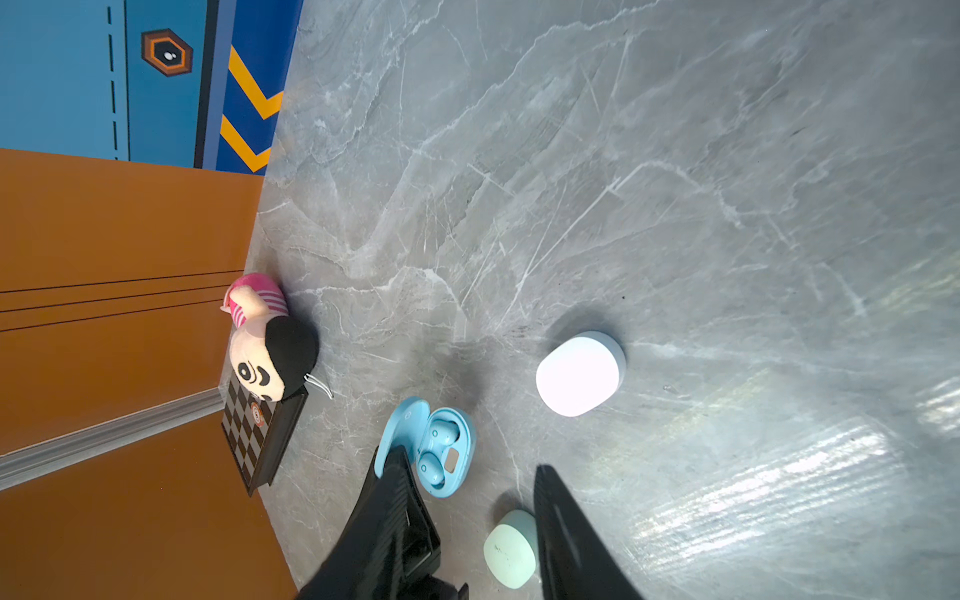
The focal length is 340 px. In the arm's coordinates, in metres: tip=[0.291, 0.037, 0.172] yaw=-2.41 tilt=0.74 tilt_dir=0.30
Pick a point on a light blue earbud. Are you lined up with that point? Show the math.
Light blue earbud: pixel (431, 471)
Spot straight below the gripper: (615, 344)
Offset right in the image ≈ -0.103 m
Offset up in the image ≈ -0.097 m
Image right, in the arm's axes = (cos(yaw), sin(yaw)) = (cos(-2.41), sin(-2.41)) = (-0.744, -0.668)
Image up, in the arm's axes = (-sin(yaw), cos(yaw)) = (0.668, -0.744)
Move = offset right * image right + offset up * image up = -0.103 * (-0.744, -0.668) + (-0.097) * (0.668, -0.744) = (0.012, 0.141) m
New position = tip + move = (0.291, 0.037) + (0.012, 0.141) = (0.303, 0.178) m
Distance to move = sqrt(0.012^2 + 0.141^2) = 0.142 m
Lined up (within 0.02 m)? 0.142 >= 0.02, so no
